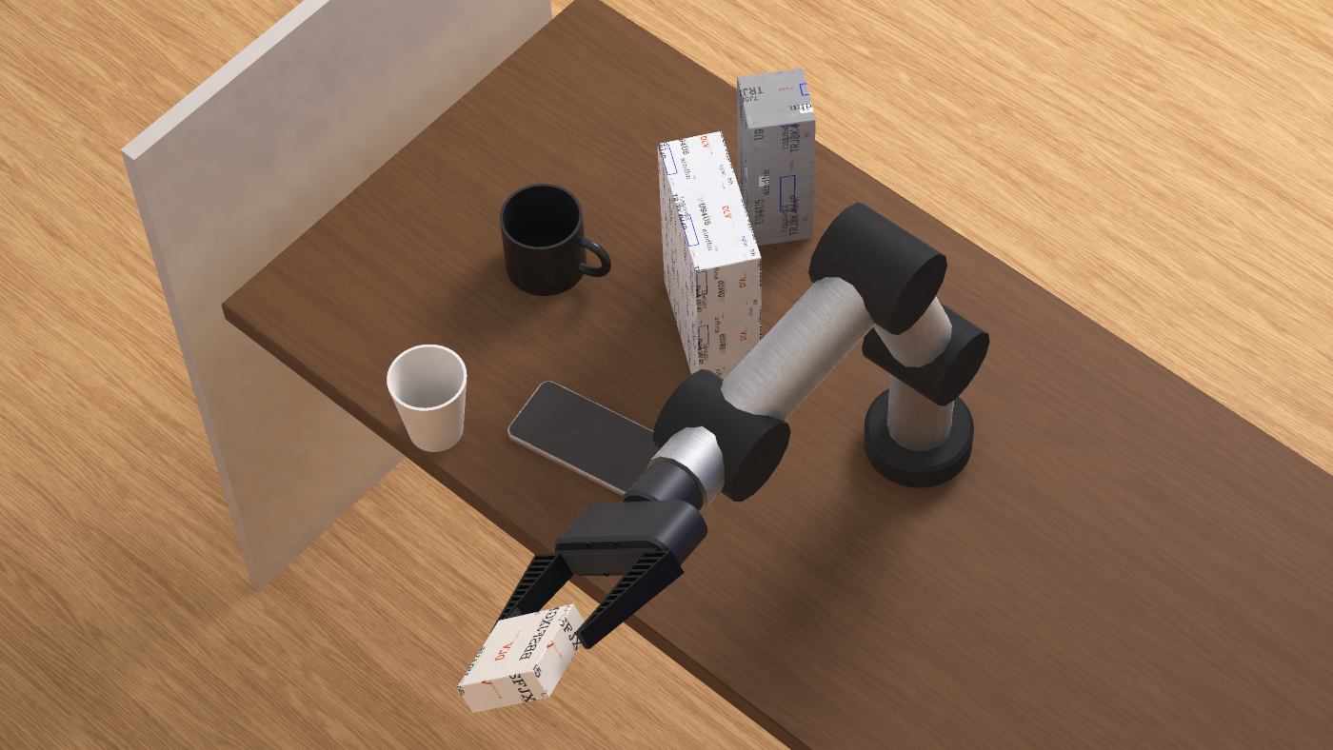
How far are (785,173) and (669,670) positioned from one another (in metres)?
0.793

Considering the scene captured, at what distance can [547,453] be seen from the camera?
108.94 inches

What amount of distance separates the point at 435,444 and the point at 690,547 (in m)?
0.528

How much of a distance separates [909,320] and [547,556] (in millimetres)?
371

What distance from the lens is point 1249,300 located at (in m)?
3.651

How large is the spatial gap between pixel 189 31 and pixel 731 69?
2.510ft

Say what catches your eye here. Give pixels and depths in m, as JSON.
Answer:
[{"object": "phone", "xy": [584, 437], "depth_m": 2.776}, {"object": "cup", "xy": [429, 395], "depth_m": 2.793}]

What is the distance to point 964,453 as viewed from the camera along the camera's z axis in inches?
107.30

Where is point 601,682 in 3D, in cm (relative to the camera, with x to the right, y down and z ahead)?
(-7.8, 36.8, 336.7)

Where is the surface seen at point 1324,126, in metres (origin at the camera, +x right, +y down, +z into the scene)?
(0.889, -0.336, 3.809)

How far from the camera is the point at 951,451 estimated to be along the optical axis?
8.931 feet

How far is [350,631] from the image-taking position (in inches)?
134.50

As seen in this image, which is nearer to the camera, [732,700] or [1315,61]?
[732,700]

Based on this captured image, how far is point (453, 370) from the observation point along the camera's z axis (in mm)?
2752

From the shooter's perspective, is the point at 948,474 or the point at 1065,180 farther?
the point at 1065,180

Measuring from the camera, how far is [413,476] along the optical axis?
3.538m

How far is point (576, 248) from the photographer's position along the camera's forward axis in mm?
2848

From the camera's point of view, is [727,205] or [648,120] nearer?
[727,205]
